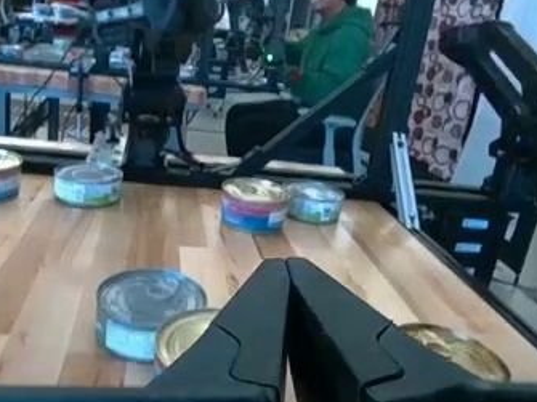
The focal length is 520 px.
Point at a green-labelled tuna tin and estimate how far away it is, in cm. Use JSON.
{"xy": [87, 183], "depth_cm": 63.3}
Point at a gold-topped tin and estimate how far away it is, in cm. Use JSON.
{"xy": [180, 332], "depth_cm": 35.1}
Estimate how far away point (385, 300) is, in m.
0.51
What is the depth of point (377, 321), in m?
0.07
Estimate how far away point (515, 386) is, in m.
0.04
